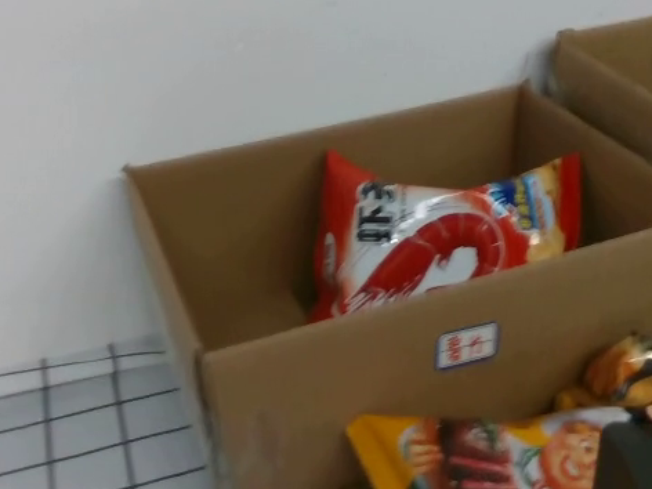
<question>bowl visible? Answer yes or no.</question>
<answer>No</answer>
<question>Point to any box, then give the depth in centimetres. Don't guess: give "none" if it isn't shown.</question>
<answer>(310,397), 41.2 centimetres</answer>
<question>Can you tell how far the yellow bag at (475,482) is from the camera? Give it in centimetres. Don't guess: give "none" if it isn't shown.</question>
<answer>That's 38.6 centimetres.</answer>
